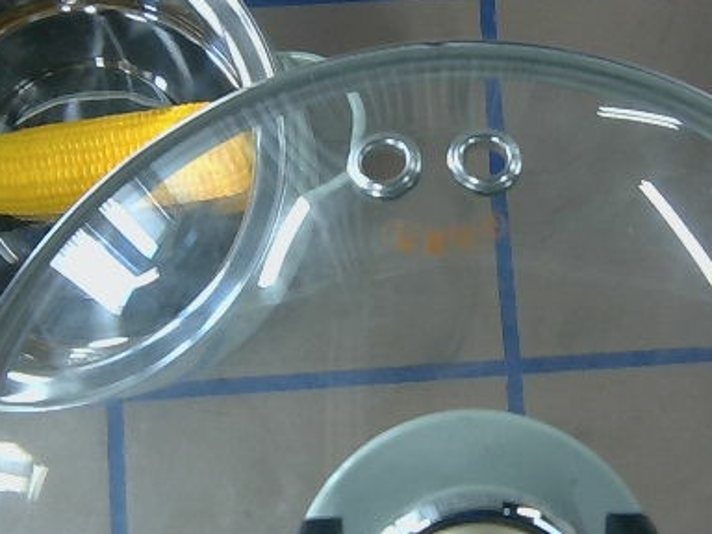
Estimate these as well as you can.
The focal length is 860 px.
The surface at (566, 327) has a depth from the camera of 503 mm.
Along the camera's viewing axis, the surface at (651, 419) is 502 mm out.
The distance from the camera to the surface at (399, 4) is 527 mm.
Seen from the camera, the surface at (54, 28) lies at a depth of 475 mm.
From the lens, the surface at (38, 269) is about 217 mm away.
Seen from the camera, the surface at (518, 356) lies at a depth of 504 mm.
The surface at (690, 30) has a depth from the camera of 519 mm.
